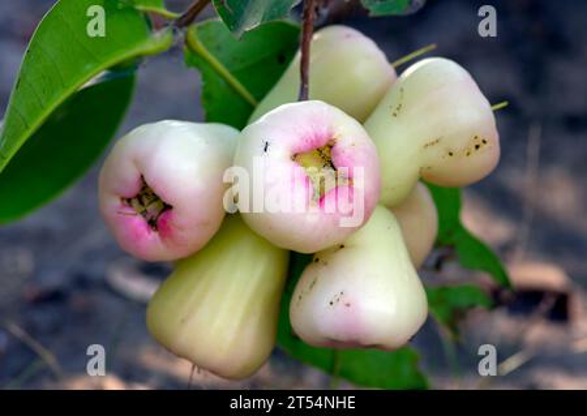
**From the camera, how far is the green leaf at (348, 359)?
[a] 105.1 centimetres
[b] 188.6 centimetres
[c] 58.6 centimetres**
[c] 58.6 centimetres

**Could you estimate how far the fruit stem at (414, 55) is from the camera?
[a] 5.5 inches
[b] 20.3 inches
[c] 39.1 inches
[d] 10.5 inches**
[b] 20.3 inches

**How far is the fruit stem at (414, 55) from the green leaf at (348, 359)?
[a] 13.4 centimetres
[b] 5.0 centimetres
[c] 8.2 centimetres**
[a] 13.4 centimetres

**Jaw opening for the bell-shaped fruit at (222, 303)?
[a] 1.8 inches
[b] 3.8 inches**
[a] 1.8 inches

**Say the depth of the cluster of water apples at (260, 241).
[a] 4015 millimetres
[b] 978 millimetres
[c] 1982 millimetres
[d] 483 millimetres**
[d] 483 millimetres

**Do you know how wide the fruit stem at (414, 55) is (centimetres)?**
0.2 centimetres.

